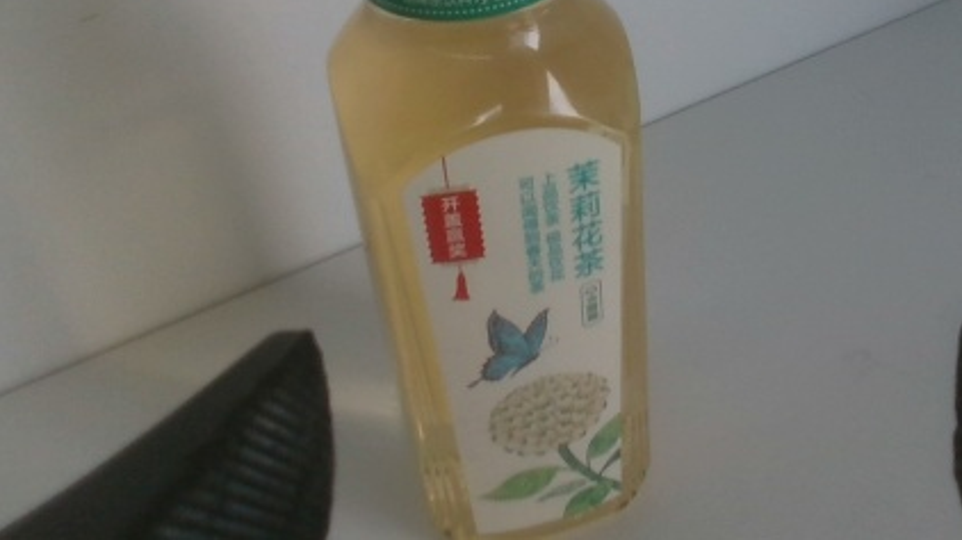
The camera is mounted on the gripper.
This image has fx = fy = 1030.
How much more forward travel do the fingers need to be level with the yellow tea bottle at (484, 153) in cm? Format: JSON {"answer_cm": 9}
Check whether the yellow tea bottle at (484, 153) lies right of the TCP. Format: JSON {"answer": false}
